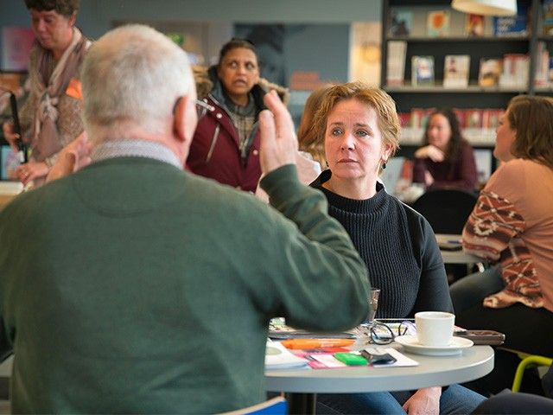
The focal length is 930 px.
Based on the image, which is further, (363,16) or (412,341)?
(363,16)

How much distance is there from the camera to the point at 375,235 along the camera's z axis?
2.63 m

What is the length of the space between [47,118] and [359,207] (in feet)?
5.85

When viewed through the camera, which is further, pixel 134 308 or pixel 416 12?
pixel 416 12

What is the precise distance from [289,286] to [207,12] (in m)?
9.49

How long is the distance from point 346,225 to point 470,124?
589cm

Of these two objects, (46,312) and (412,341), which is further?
(412,341)

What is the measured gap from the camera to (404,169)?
8.12 metres

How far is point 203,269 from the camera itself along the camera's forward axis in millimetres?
1363

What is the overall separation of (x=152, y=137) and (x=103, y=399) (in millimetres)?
397

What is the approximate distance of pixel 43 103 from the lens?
393 cm

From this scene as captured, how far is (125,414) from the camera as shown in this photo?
4.44ft

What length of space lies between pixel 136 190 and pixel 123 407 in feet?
1.04

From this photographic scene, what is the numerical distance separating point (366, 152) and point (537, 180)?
132cm

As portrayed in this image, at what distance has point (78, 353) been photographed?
1357mm

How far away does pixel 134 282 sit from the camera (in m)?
1.35

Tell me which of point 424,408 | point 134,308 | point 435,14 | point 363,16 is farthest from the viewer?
point 363,16

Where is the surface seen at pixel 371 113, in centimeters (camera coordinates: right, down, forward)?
(27, -27, 271)

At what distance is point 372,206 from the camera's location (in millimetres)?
2656

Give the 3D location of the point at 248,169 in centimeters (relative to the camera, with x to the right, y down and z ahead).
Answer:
(-15, -20, 486)

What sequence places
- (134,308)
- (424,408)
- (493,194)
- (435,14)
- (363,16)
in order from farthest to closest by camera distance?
(363,16) > (435,14) > (493,194) > (424,408) > (134,308)

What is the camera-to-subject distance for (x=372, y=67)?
10742mm

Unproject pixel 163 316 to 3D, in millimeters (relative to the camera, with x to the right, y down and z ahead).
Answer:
(-163, 157, 1351)
